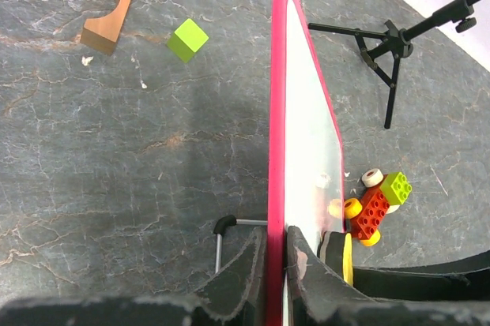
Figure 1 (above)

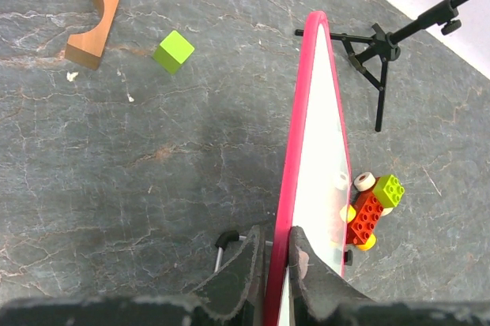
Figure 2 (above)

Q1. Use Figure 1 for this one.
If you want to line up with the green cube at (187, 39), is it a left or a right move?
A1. left

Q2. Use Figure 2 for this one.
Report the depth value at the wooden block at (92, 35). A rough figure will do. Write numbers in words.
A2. two hundred seventy-five millimetres

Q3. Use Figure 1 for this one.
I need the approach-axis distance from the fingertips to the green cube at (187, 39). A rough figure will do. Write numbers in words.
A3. two hundred twenty-nine millimetres

